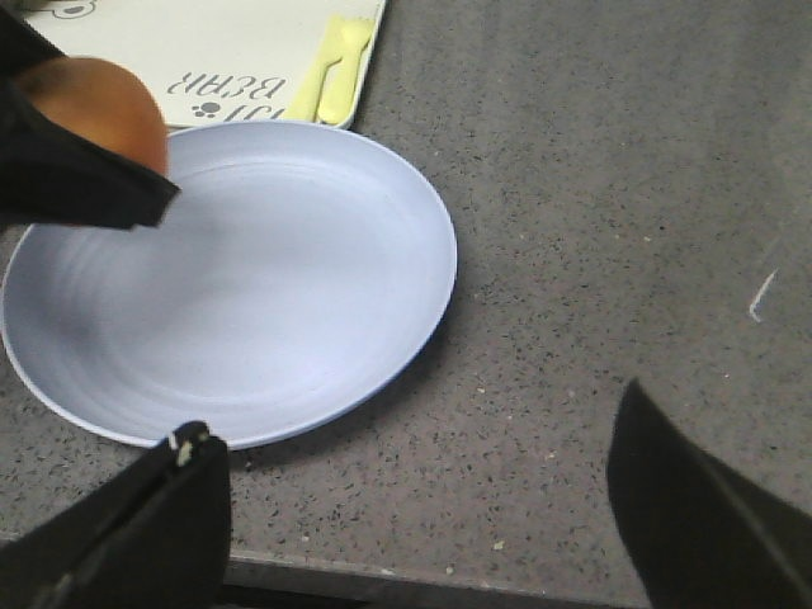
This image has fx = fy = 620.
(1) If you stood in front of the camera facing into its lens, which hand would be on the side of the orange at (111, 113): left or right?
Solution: right
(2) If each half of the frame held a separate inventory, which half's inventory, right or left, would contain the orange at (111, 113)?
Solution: left
